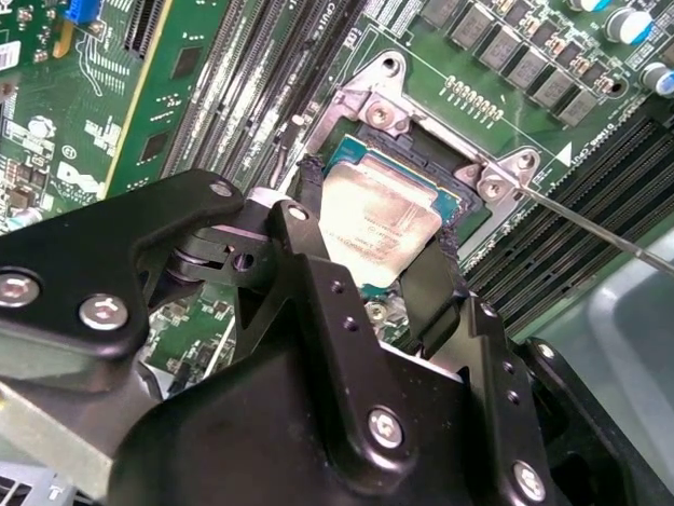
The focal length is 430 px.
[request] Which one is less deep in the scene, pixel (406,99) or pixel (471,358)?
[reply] pixel (471,358)
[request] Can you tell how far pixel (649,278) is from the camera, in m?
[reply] 0.159
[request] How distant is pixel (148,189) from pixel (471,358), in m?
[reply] 0.081
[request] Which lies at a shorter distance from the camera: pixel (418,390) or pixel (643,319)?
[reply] pixel (418,390)
